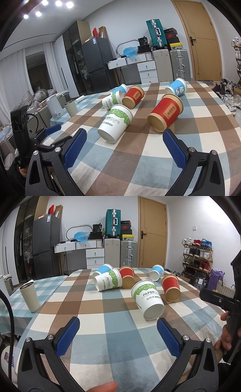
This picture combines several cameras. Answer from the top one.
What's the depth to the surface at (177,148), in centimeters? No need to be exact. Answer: approximately 7 centimeters
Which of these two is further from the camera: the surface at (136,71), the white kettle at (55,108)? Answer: the surface at (136,71)
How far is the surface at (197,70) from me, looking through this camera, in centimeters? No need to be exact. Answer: approximately 181 centimeters
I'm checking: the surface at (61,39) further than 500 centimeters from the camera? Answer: no
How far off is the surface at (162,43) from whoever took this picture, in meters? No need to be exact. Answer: approximately 1.41 meters
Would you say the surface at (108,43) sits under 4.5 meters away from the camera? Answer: yes
